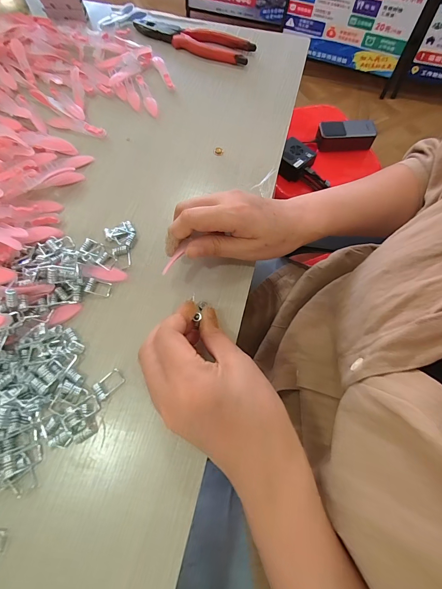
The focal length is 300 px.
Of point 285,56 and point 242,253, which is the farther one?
point 285,56

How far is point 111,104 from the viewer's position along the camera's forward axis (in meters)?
0.353

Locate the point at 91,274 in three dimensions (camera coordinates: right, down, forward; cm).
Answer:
(-11.9, -2.2, 28.5)

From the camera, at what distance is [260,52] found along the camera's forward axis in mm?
371

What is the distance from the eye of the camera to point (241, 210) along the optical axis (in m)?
0.234

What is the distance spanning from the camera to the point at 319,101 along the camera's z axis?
4.380ft

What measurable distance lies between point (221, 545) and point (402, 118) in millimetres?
1595

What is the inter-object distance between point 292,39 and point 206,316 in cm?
43.8

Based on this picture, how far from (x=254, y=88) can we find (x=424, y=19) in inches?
52.78

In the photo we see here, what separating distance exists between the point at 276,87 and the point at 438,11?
1.376 m

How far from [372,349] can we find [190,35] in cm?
45.1

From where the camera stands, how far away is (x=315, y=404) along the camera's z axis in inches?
11.89

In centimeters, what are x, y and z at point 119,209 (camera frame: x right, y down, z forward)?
(-10.7, -9.4, 31.3)

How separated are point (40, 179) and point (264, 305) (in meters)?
0.304

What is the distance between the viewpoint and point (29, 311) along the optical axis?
267mm

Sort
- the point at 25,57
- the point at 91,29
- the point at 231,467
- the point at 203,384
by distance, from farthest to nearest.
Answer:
1. the point at 91,29
2. the point at 25,57
3. the point at 231,467
4. the point at 203,384

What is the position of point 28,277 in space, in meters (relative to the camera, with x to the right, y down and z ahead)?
(-0.169, -0.018, 0.273)

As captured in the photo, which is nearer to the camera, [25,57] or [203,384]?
[203,384]

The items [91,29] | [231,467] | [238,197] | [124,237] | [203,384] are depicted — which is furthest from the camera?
[91,29]

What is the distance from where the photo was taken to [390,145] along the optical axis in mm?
1186

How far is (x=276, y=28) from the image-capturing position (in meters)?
1.312

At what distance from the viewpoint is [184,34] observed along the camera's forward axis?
36.4 cm

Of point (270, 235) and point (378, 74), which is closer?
point (270, 235)
